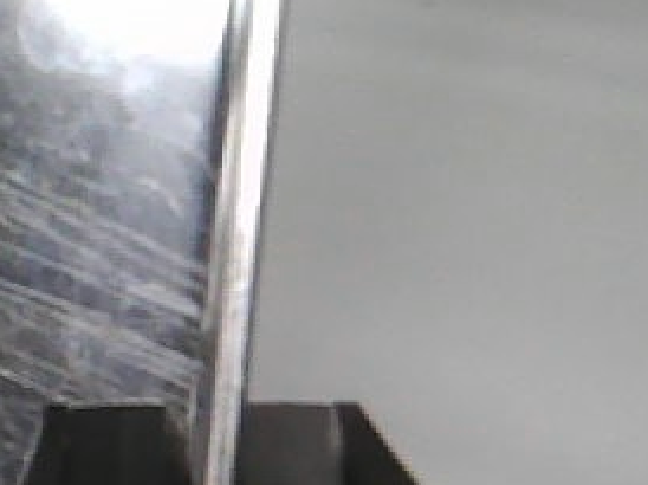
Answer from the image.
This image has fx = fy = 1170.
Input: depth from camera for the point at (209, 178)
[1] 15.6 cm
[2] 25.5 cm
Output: [1]
